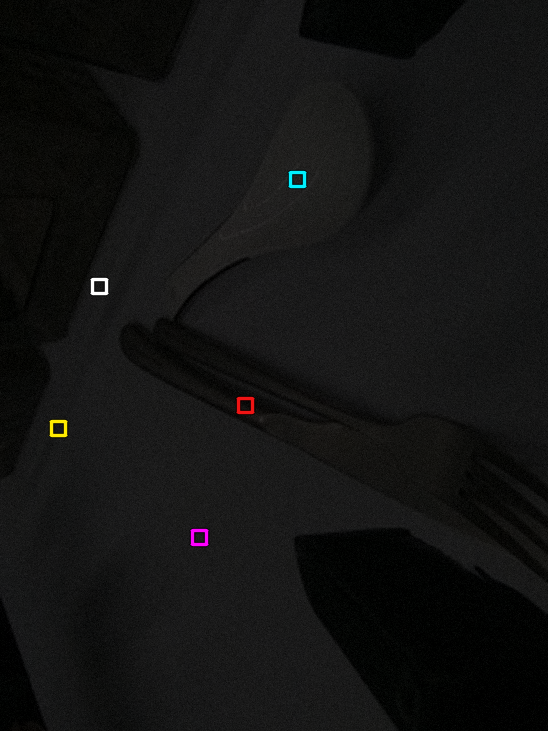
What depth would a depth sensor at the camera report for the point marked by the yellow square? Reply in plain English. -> That's 344 millimetres.
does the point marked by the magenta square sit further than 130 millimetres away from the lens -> yep
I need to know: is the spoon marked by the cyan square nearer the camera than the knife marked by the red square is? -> yep
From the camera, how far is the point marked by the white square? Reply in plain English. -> Somewhere near 272 millimetres.
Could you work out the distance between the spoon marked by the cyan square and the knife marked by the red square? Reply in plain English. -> 91 millimetres or so.
